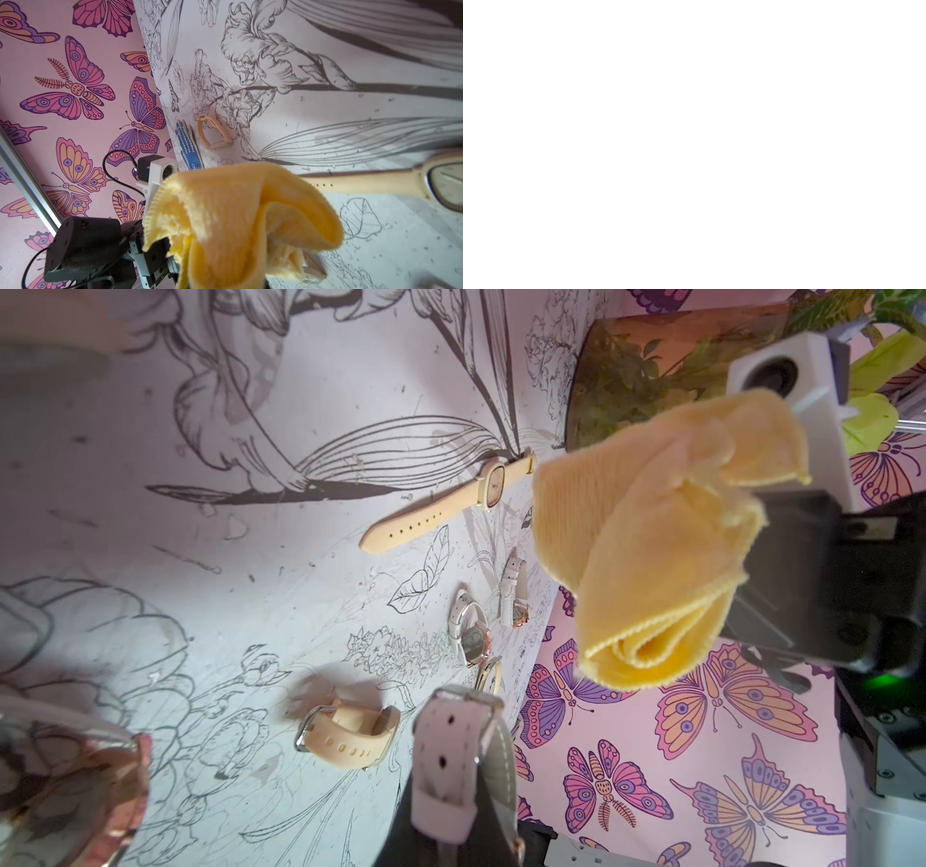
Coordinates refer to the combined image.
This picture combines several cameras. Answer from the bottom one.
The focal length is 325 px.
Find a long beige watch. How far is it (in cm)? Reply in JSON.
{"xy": [451, 509], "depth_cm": 20.8}
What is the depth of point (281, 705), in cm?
14.2
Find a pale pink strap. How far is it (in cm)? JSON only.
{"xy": [458, 765], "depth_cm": 6.7}
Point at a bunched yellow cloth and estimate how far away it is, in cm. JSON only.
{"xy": [651, 548], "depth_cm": 11.1}
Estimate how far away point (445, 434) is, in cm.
18.6
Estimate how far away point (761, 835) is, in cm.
57.9
